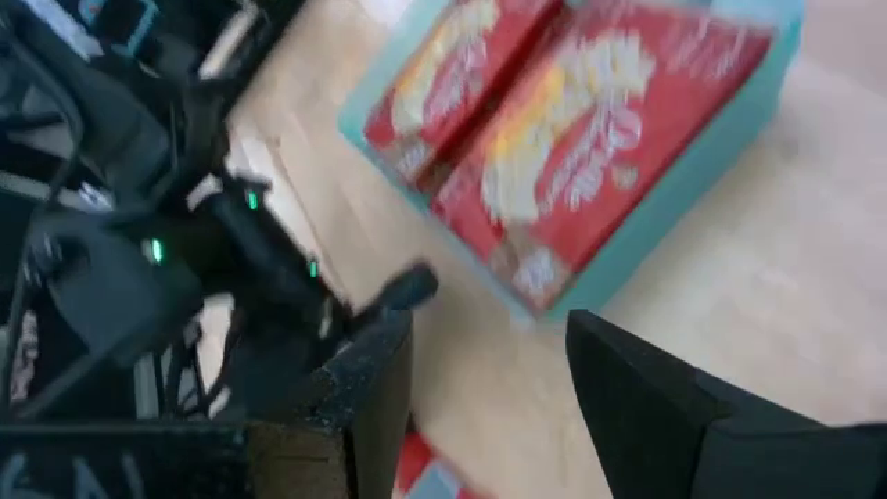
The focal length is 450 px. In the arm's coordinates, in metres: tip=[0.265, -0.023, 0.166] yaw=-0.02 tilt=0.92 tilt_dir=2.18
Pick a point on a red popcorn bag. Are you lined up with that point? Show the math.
Red popcorn bag: at (460, 69)
Going straight down, the gripper lands at: (664, 374)
Error right in the picture ≈ -0.086 m
Error up in the picture ≈ 0.202 m
Picture right, in the arm's axes = (cos(yaw), sin(yaw)) = (cos(-0.02), sin(-0.02)) = (1.000, -0.020)
Picture up, in the arm's axes = (-sin(yaw), cos(yaw)) = (0.020, 1.000)
Move = error right × picture right + error up × picture up = -0.086 × (1.000, -0.020) + 0.202 × (0.020, 1.000) = (-0.082, 0.204) m
New position = tip + move = (0.265, -0.023) + (-0.082, 0.204) = (0.183, 0.181) m
Distance to move = √((-0.082)² + 0.204²) = 0.220 m
Lined up (within 0.02 m)? 0.220 ≥ 0.02, so no
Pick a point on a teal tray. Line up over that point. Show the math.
Teal tray: at (713, 153)
Going straight down, the gripper lands at: (664, 374)
Error right in the picture ≈ 0.046 m
Error up in the picture ≈ 0.101 m
Picture right, in the arm's axes = (cos(yaw), sin(yaw)) = (cos(-0.02), sin(-0.02)) = (1.000, -0.020)
Picture up, in the arm's axes = (-sin(yaw), cos(yaw)) = (0.020, 1.000)
Move = error right × picture right + error up × picture up = 0.046 × (1.000, -0.020) + 0.101 × (0.020, 1.000) = (0.048, 0.100) m
New position = tip + move = (0.265, -0.023) + (0.048, 0.100) = (0.313, 0.077) m
Distance to move = √(0.048² + 0.100²) = 0.111 m
Lined up already (within 0.02 m)? 0.111 ≥ 0.02, so no
